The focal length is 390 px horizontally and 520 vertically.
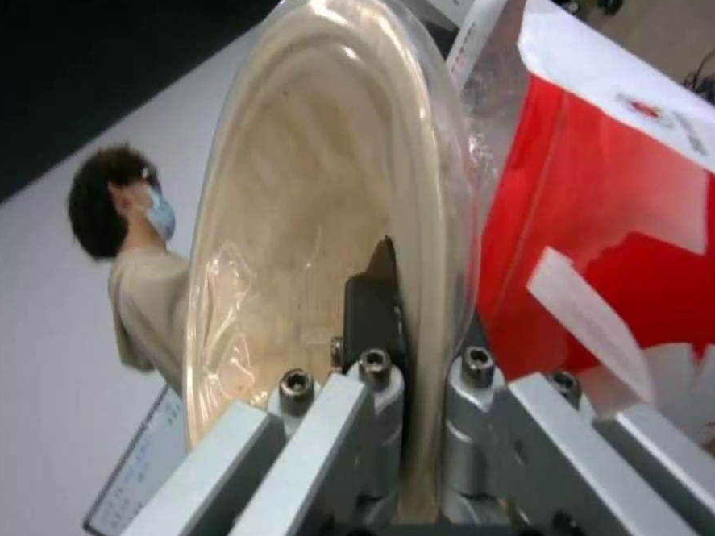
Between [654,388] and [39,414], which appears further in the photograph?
[39,414]

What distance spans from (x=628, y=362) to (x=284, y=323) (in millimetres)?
190

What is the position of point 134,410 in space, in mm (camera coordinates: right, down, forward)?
(-1450, 696, 2544)

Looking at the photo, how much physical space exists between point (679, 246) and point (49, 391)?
309.9 cm

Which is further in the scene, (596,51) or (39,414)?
(39,414)

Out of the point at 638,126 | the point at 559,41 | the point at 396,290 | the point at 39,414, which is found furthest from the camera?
the point at 39,414

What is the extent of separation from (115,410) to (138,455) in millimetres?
289

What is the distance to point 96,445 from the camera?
7.872 feet

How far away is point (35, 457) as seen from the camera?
89.03 inches

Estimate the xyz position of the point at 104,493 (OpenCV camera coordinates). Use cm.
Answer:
(-147.5, 98.8, 227.5)

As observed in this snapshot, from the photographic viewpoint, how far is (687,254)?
23.9cm

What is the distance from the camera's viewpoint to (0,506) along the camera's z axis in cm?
211.7

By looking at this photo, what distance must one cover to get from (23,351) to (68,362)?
0.252 metres

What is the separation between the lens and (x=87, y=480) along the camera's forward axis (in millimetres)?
2302

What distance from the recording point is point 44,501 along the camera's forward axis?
219.1cm

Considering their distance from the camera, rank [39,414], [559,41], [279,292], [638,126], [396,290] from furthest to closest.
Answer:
[39,414]
[559,41]
[638,126]
[279,292]
[396,290]

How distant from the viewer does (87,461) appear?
2.345 metres

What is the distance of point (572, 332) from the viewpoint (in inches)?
8.96

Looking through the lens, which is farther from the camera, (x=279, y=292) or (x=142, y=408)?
(x=142, y=408)

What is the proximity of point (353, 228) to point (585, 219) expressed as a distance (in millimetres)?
155

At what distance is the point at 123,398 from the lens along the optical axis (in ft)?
8.385

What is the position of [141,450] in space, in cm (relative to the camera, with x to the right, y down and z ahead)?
(-134.1, 85.3, 242.8)

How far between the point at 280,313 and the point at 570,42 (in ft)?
1.035
